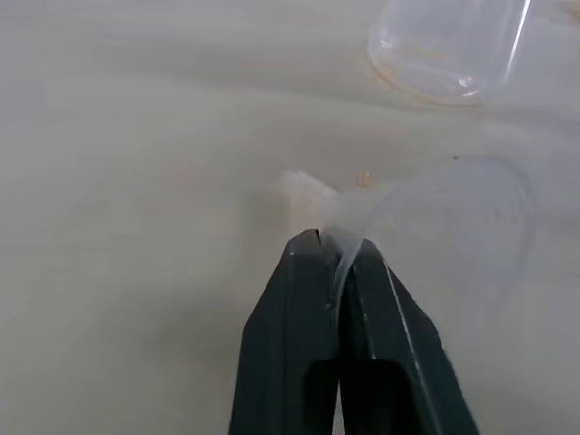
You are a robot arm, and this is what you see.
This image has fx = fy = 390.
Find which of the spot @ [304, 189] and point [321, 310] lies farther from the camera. spot @ [304, 189]
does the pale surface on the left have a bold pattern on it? no, it looks plain, with just soft shadows across it.
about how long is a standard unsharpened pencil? about 19 cm (7.5 inches)
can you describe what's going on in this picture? a dark two-fingered gripper is pinching the edge of a thin, see-through plastic piece over a pale surface. another clear plastic container sits near the top right, partly cut off by the frame. the view is fairly soft and blurry.
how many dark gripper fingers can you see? two
